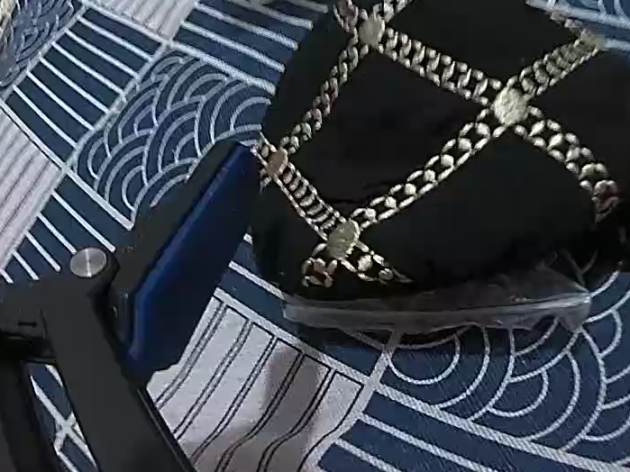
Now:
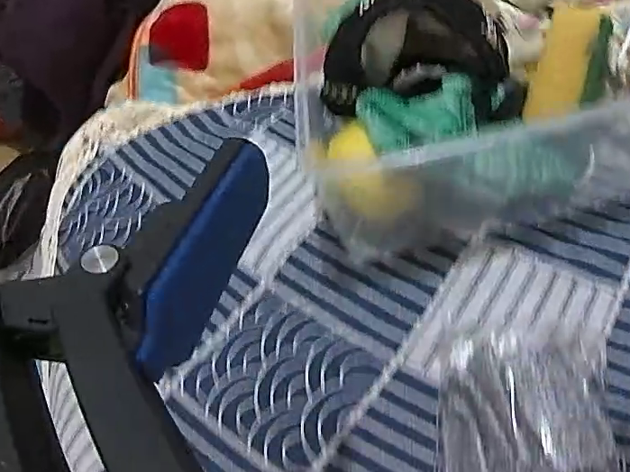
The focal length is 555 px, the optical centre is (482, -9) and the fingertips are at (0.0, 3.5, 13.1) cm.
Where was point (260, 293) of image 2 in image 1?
[161, 52]
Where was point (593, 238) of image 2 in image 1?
out of view
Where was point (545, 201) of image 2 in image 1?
out of view
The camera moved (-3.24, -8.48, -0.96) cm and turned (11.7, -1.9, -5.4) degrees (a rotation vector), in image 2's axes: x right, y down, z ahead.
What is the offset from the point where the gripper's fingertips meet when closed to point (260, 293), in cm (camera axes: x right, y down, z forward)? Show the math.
In image 1: (161, 52)
Lens distortion: too large to triangulate
Estimated depth: about 21.7 cm
Right of the camera: about -10.4 cm
Down from the camera: about 14.1 cm
Offset = (right, down, depth) - fingertips = (-10.4, 14.1, 21.7) - (0.0, 3.5, 13.1) = (-10.4, 10.6, 8.6) cm
Would the fingertips close on that exact spot? no
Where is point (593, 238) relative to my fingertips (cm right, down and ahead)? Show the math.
In image 1: out of view, so can't triangulate
Estimated depth: about 24.6 cm
Right of the camera: about 5.4 cm
Down from the camera: about 11.9 cm
Offset = (right, down, depth) - fingertips = (5.4, 11.9, 24.6) - (0.0, 3.5, 13.1) = (5.4, 8.4, 11.5) cm
Would the fingertips close on that exact spot? no
